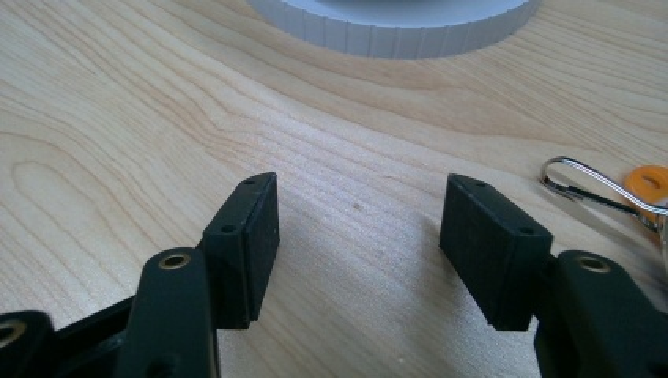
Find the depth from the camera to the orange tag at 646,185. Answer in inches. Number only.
4.6
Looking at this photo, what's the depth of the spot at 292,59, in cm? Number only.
14.9
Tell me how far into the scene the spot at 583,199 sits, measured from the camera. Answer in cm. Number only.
11.4
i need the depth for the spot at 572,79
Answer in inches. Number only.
5.7
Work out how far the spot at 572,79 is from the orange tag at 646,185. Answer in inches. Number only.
2.1
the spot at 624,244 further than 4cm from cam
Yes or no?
yes
